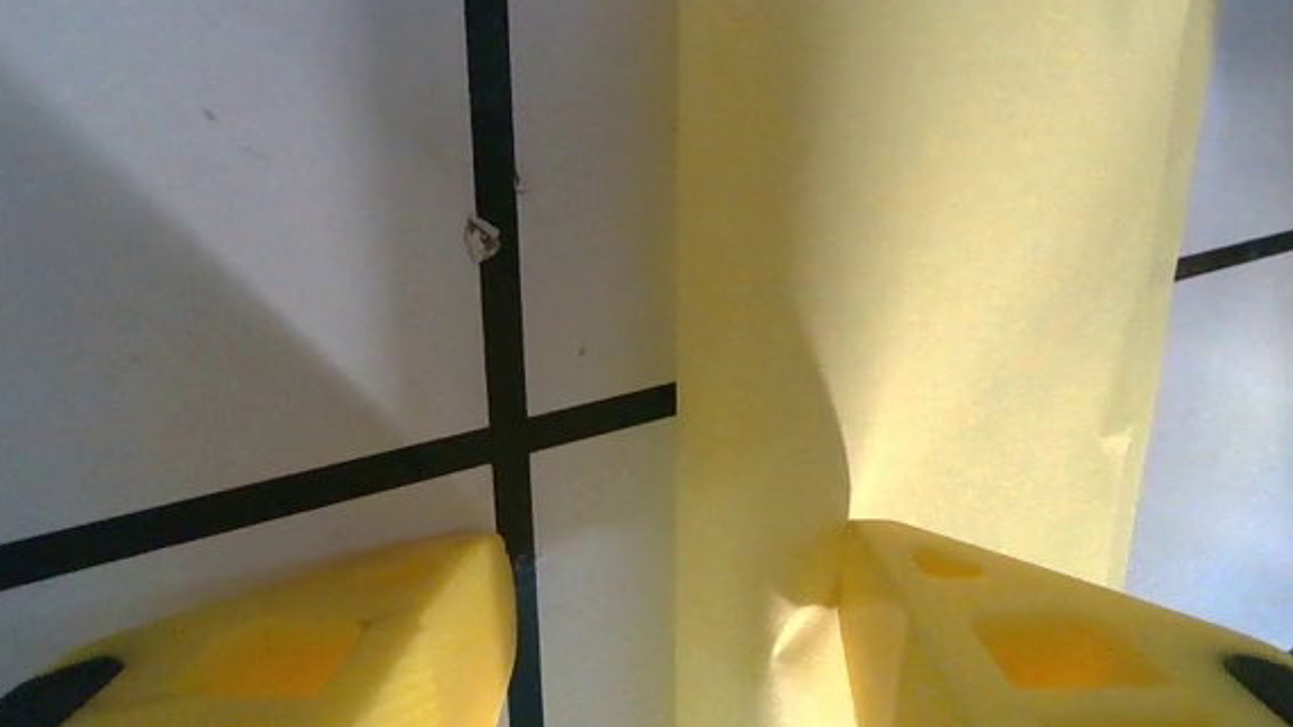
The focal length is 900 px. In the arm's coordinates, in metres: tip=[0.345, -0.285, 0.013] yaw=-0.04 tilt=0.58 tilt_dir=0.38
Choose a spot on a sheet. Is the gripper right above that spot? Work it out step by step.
Sheet: at (947, 139)
Spot straight below the gripper: (634, 532)
Offset right in the picture ≈ 0.037 m
Offset up in the picture ≈ 0.042 m
Picture right, in the arm's axes = (cos(yaw), sin(yaw)) = (cos(-0.04), sin(-0.04)) = (0.999, -0.040)
Picture up, in the arm's axes = (-sin(yaw), cos(yaw)) = (0.040, 0.999)
Move = offset right · picture right + offset up · picture up = 0.037 · (0.999, -0.040) + 0.042 · (0.040, 0.999) = (0.039, 0.040) m
New position = tip + move = (0.345, -0.285) + (0.039, 0.040) = (0.384, -0.245) m
Distance to move = √(0.039² + 0.040²) = 0.056 m
Lined up (within 0.02 m)? 0.056 ≥ 0.02, so no
